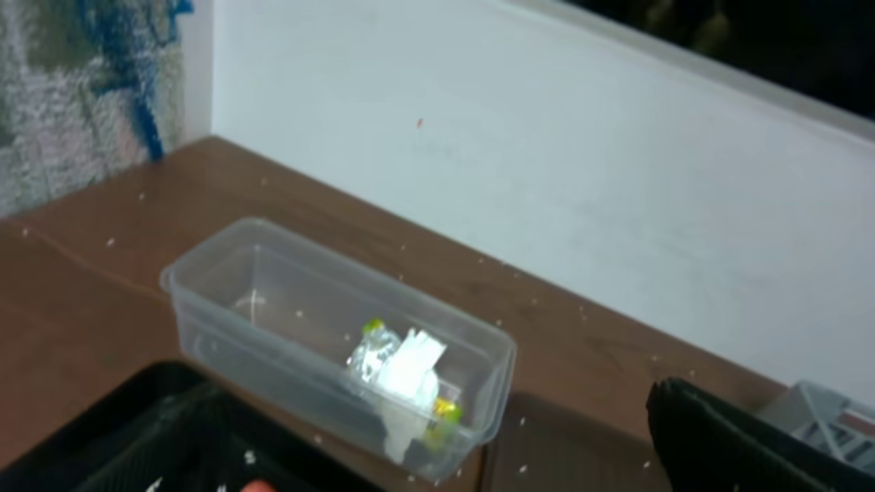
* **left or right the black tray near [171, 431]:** Left
